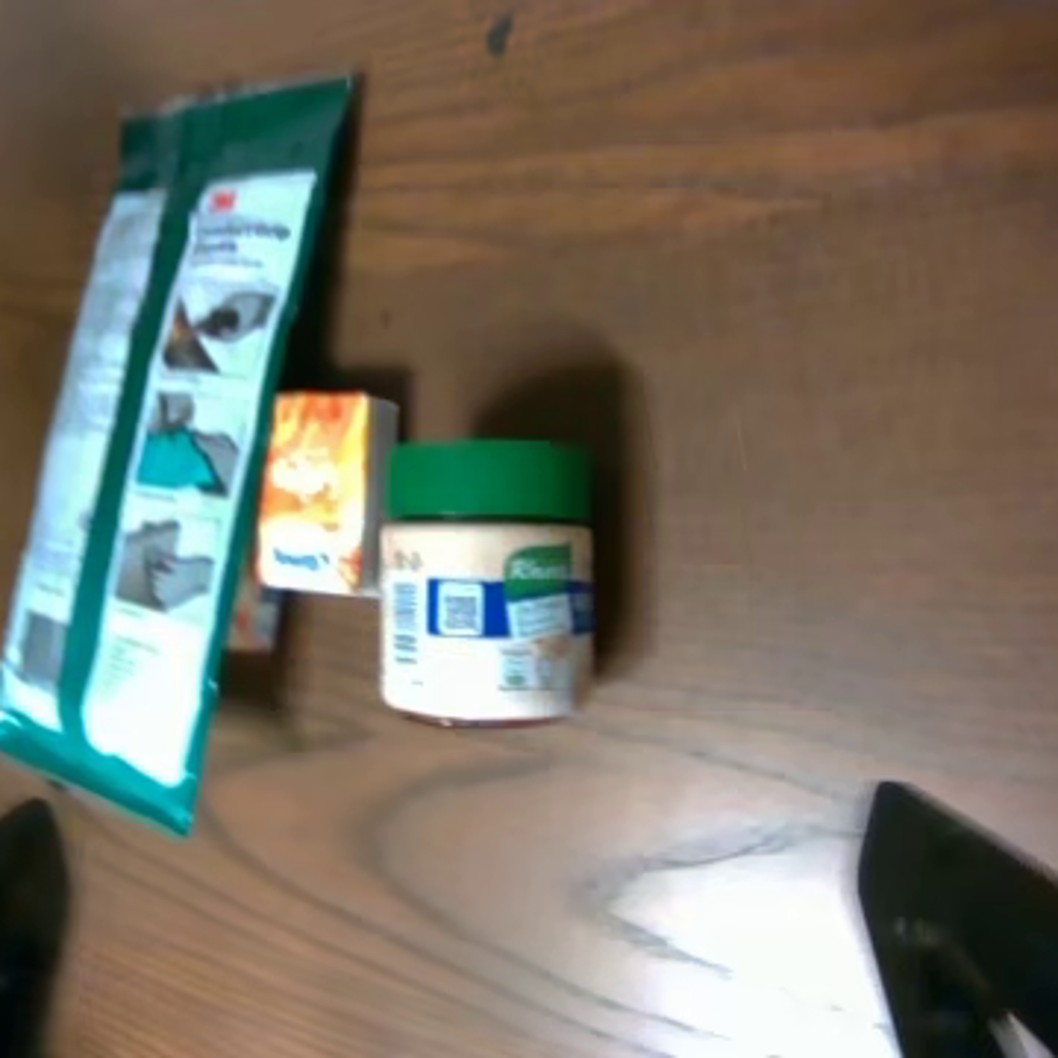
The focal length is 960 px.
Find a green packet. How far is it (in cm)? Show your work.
Pixel: (107, 680)
Opposite edges: (83, 785), (234, 93)
Apparent size = sqrt((234 - 83)^2 + (785 - 93)^2) = 708 px
Real size ≈ 29.6 cm
Distance from the camera = focal length * real size / apparent size = 960 * 29.6 / 708 = 40.1 cm
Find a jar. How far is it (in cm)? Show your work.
Pixel: (486, 577)
Opposite edges: (486, 442), (486, 724)
Apparent size = 724 - 442 = 282 px
Real size ≈ 8.1 cm
Distance from the camera = focal length * real size / apparent size = 960 * 8.1 / 282 = 27.6 cm
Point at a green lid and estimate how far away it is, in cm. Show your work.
Pixel: (459, 480)
Opposite edges: (389, 479), (589, 482)
Apparent size = sqrt((589 - 389)^2 + (482 - 479)^2) = 200 px
Real size ≈ 6.1 cm
Distance from the camera = focal length * real size / apparent size = 960 * 6.1 / 200 = 29.3 cm
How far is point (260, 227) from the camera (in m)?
0.377
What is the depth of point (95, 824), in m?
0.458
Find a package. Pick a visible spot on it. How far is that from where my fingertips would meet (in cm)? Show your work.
Where the fingertips would meet: at (444, 874), depth ≈ 9.5 cm
Package: at (333, 427), depth ≈ 35.1 cm
Forward = object depth - fingertip depth = 35.1 - 9.5 = 25.6 cm
Right of the fingertips ≈ -4.1 cm
Down from the fingertips ≈ -7.0 cm
Total distance = sqrt(forward^2 + right^2 + down^2) = sqrt(25.6^2 + (-4.1)^2 + (-7.0)^2) = 26.9 cm
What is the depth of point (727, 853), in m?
0.296
